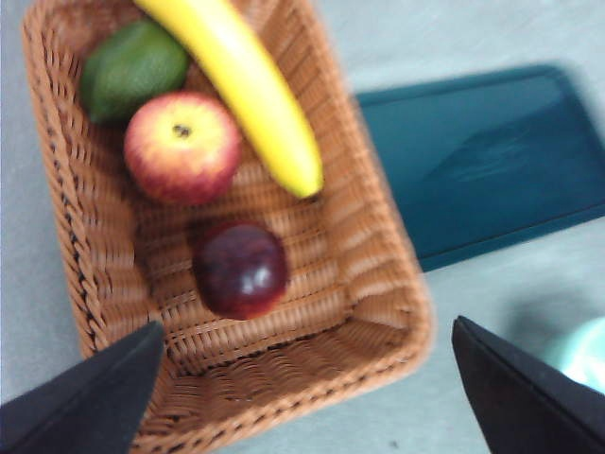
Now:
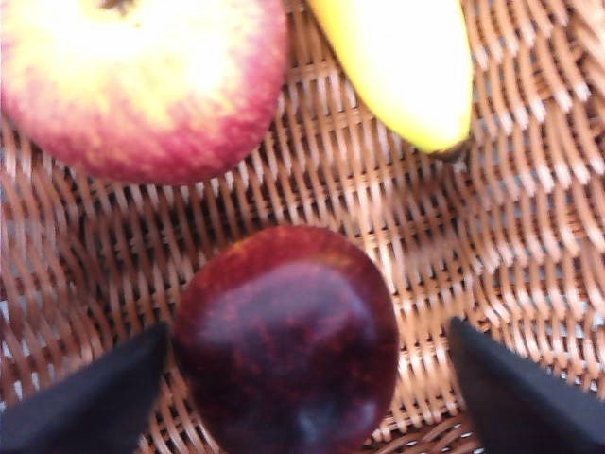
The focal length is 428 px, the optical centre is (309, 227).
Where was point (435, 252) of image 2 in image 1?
[316, 248]
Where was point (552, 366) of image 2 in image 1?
[369, 294]
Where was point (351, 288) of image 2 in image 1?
[266, 237]
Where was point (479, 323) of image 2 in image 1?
[341, 284]
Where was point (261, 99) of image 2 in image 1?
[228, 168]
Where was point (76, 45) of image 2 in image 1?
[169, 145]
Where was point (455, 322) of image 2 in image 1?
on the gripper
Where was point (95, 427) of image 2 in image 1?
on the gripper
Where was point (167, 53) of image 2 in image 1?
[199, 149]
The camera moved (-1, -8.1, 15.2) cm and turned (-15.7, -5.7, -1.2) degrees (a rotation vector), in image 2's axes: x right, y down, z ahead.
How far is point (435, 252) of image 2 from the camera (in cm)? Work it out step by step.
Same point in image 1: (316, 248)
Lens distortion: small
With the camera's turn undone = (316, 248) rotated by (15.7, 5.7, 1.2) degrees = (361, 129)
Disparity in y = 129 − 252 = -123 px
Pixels from centre = 129 − 227 = -98 px
Depth = (focal length × move down − pixels from centre × move ahead) / disparity = (428 × (-8.1) − (-98) × 15.2) / (-123) = (-3466.8 − (-1489.6)) / (-123) = -1977.2 / (-123) = 16.1 cm
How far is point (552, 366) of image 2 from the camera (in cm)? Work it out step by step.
Same point in image 1: (369, 294)
Lens distortion: small
With the camera's turn undone = (369, 294) rotated by (15.7, 5.7, 1.2) degrees = (413, 178)
Disparity in y = 178 − 366 = -188 px
Pixels from centre = 178 − 227 = -49 px
Depth = (focal length × move down − pixels from centre × move ahead) / disparity = (428 × (-8.1) − (-49) × 15.2) / (-188) = (-3466.8 − (-744.8)) / (-188) = -2722 / (-188) = 14.5 cm
